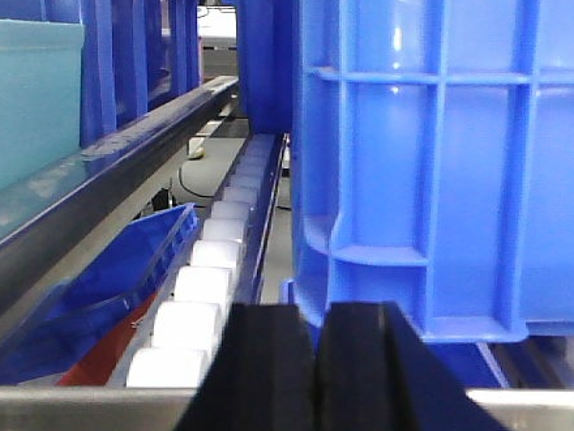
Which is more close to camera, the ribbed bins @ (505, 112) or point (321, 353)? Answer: Point (321, 353)
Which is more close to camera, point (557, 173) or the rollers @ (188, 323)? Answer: Point (557, 173)
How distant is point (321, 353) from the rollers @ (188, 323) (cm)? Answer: 19.0cm
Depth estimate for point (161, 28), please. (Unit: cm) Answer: 66.3cm
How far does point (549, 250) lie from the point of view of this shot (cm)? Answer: 23.0cm
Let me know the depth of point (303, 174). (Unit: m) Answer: 0.265m
